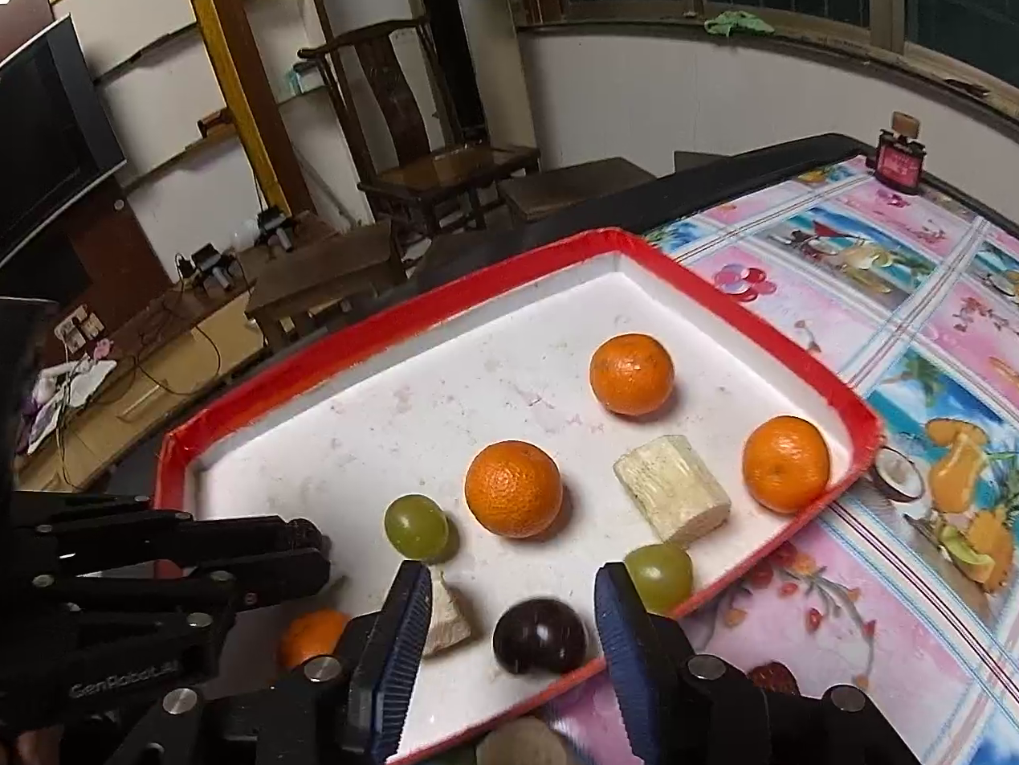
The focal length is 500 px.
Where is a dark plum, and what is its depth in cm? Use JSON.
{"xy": [541, 639], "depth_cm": 14.2}
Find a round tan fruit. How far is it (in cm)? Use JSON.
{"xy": [523, 763], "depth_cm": 11.7}
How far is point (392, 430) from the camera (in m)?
0.24
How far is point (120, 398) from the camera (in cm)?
128.3
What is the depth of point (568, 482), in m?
0.20
